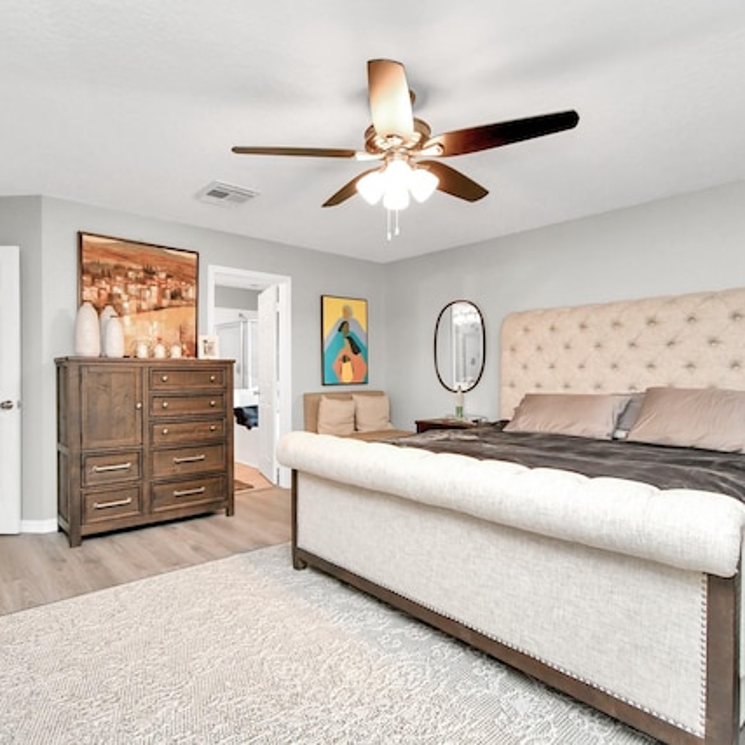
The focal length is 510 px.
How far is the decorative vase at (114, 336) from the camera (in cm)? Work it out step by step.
Endpoints: (114, 314), (116, 358)
Physical size ≈ 30.7 cm
Size in pixels = √((116 - 114)² + (358 - 314)²) = 44 px
Depth = focal length × physical size / size in pixels = 510 × 30.7 / 44 = 355.8 cm
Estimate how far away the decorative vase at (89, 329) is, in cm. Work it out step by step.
Endpoints: (88, 302), (87, 357)
Physical size ≈ 38.1 cm
Size in pixels = √((88 - 87)² + (357 - 302)²) = 55 px
Depth = focal length × physical size / size in pixels = 510 × 38.1 / 55 = 353.3 cm
